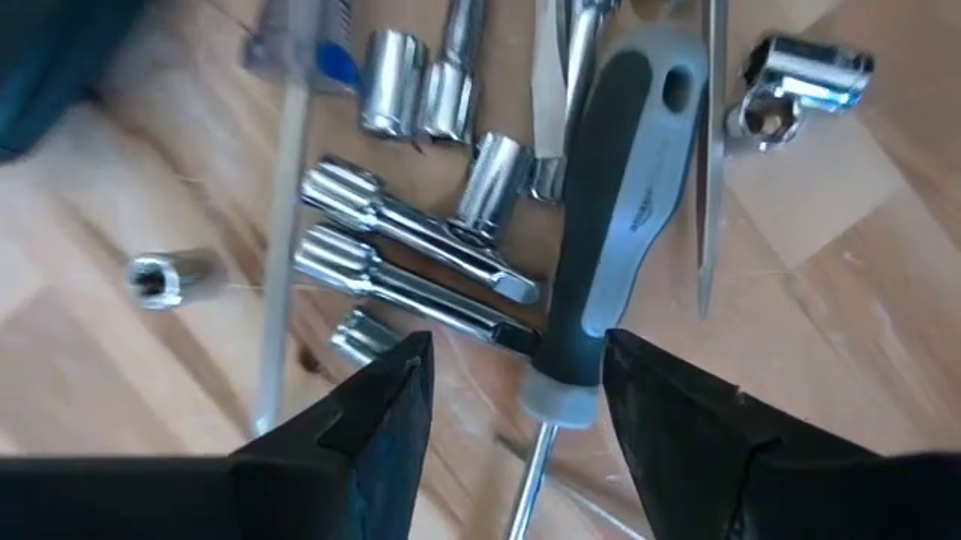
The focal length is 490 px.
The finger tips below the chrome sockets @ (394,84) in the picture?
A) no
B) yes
B) yes
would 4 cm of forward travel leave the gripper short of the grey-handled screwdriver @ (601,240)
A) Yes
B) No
B) No
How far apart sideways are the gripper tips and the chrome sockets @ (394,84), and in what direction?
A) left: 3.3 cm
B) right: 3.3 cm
A) left: 3.3 cm
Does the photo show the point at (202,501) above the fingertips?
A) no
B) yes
A) no
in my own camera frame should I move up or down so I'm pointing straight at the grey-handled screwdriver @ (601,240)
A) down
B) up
B) up
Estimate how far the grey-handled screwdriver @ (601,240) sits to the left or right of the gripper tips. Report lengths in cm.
right: 1.9 cm
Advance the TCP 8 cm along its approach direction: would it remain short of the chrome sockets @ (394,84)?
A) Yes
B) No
B) No
